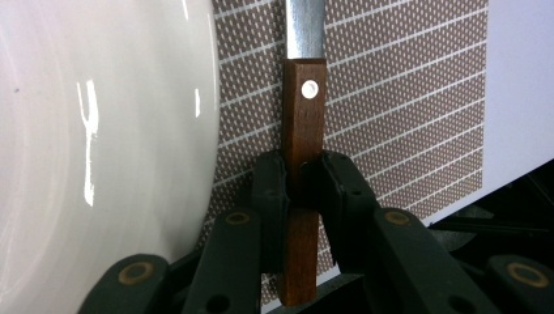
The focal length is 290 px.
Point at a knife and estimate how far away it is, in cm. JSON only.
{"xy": [305, 63], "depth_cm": 7.8}
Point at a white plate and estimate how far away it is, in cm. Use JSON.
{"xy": [110, 79], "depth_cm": 5.5}
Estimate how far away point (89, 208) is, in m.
0.062
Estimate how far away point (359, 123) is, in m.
0.112
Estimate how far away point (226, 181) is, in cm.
10.4
